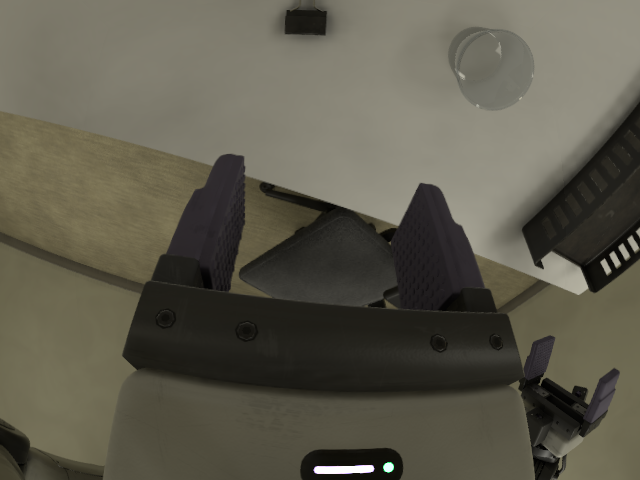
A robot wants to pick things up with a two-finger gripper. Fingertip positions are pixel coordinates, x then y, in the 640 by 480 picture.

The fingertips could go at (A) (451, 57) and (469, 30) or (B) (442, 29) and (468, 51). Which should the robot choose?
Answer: B

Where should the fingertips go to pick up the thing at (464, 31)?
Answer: [[440, 32], [469, 49]]

